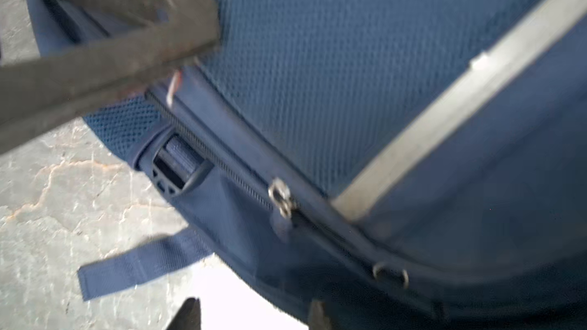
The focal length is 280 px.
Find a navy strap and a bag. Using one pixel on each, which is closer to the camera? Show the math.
Navy strap: pixel (164, 255), depth ≈ 20.3 cm
Bag: pixel (408, 151), depth ≈ 8.2 cm
Comparison: 8.2 < 20.3
Answer: bag
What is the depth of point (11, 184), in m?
0.265
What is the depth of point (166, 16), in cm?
7.8
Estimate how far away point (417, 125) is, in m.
0.080
